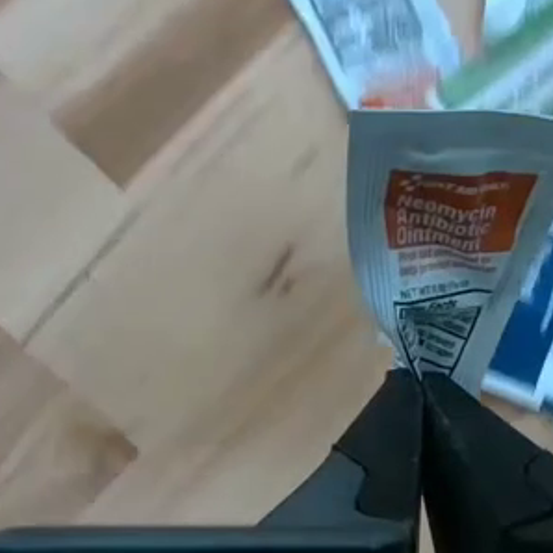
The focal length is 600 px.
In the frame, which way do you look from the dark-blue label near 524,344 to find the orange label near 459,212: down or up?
Up.
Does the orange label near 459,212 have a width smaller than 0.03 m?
Yes.
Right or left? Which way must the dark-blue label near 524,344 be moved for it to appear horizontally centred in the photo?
Left.
